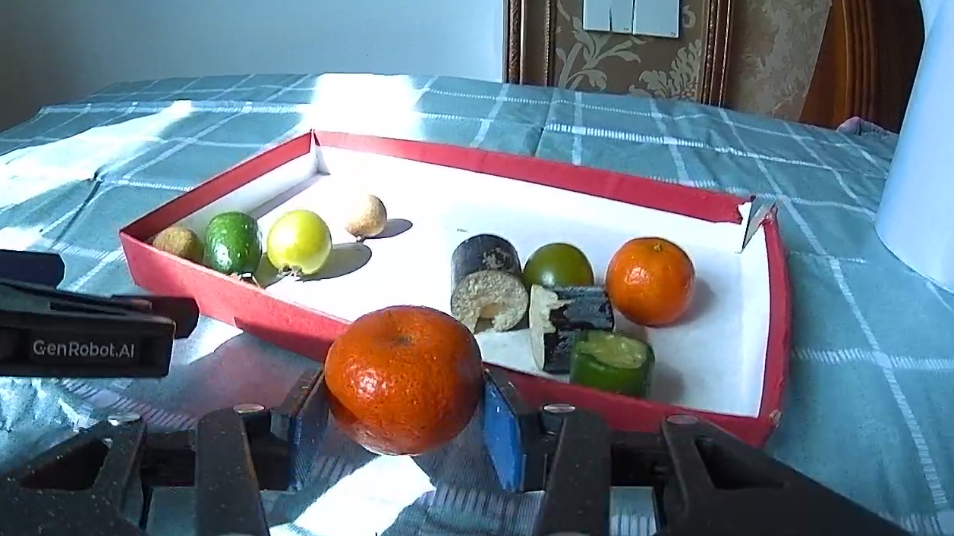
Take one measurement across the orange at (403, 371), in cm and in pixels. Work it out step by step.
True size ~ 3.6 cm
Edges: (403, 305), (403, 454)
Size in the image = 454 - 305 = 149 px
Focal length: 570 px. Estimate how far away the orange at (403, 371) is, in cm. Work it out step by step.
Depth = focal length * true size / size in the image = 570 * 3.6 / 149 = 13.8 cm
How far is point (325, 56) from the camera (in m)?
0.949
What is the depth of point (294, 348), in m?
0.241
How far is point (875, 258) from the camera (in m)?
0.297
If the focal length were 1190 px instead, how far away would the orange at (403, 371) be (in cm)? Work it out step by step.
Depth = focal length * true size / size in the image = 1190 * 3.6 / 149 = 28.8 cm
